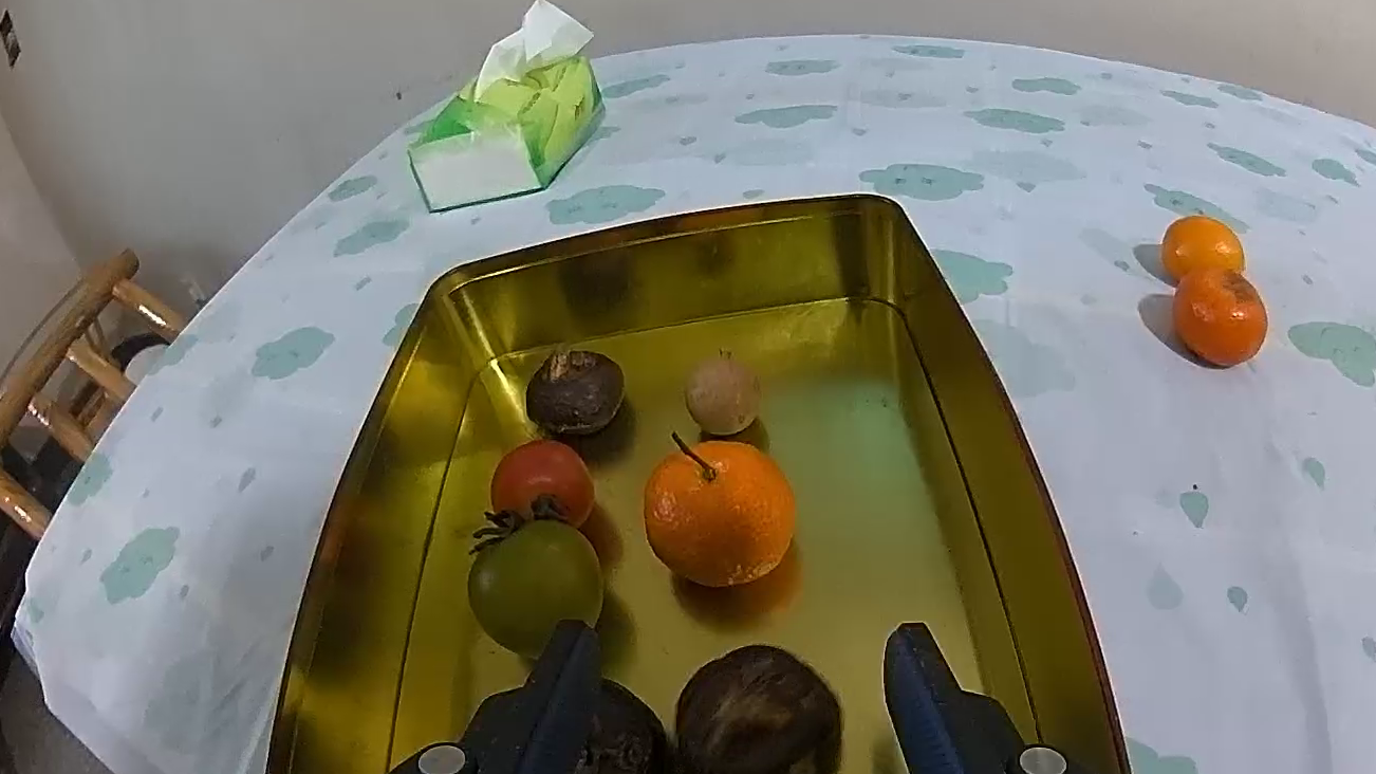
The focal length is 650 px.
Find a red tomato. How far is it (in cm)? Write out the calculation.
Location: (538, 467)
Edges: (495, 470), (593, 489)
Apparent size = √((593 - 495)² + (489 - 470)²) = 100 px
Physical size ≈ 3.0 cm
Distance = focal length × physical size / apparent size = 650 × 3.0 / 100 = 19.5 cm
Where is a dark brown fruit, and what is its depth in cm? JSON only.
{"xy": [756, 716], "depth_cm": 12.7}
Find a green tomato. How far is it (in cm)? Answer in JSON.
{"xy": [538, 577], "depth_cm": 15.5}
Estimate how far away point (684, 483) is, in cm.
16.1
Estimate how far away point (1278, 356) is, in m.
0.206
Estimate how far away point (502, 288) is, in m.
0.229
